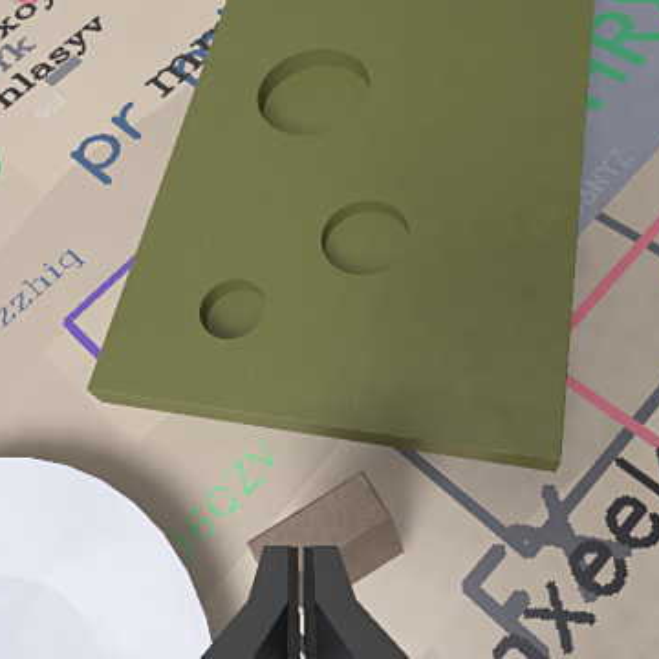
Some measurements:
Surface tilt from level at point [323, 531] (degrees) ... 0
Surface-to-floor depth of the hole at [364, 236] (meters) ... 0.007
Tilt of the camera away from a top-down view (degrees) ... 28
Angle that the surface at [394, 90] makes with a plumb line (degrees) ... 90
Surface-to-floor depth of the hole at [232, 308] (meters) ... 0.008
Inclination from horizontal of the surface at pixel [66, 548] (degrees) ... 22
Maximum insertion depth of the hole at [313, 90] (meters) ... 0.009
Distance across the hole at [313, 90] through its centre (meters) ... 0.045
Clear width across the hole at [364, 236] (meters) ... 0.031
